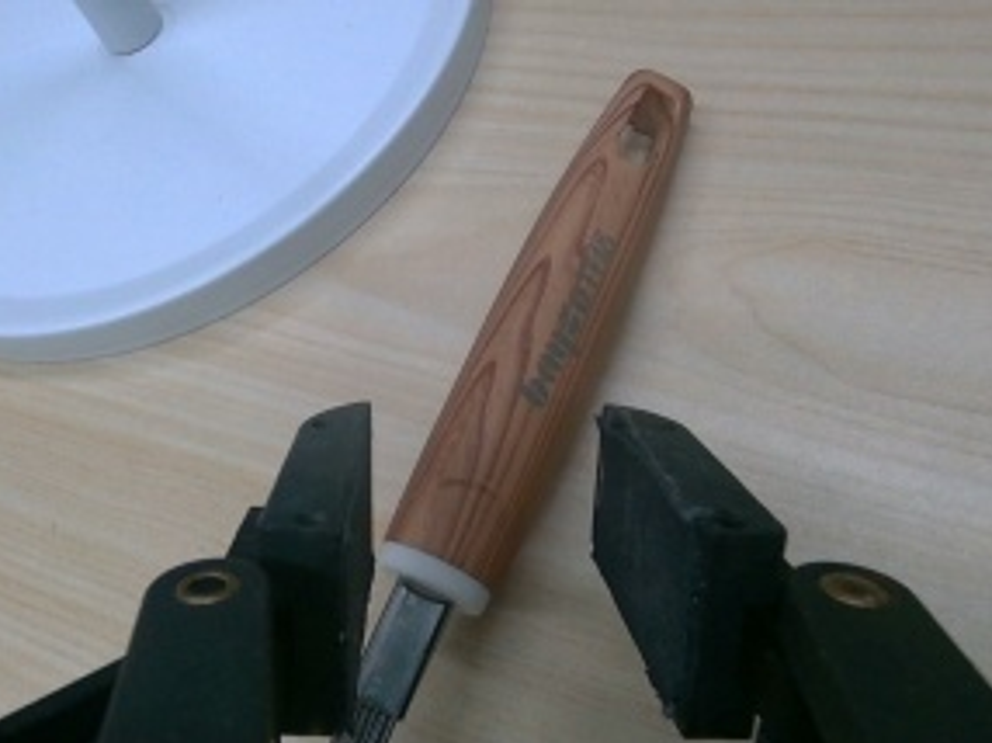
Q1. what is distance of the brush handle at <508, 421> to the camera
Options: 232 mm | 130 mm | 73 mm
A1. 130 mm

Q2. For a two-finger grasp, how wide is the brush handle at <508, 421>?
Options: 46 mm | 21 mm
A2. 21 mm

